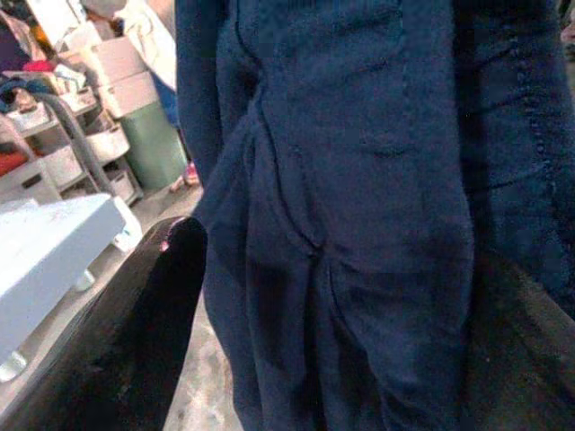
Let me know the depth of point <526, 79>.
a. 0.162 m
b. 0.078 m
b.
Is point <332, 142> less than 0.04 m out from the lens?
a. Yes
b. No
b.
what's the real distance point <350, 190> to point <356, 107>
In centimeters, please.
1.7 cm
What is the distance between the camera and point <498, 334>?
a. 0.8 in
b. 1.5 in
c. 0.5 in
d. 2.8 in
d.
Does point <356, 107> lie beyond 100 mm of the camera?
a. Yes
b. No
b.
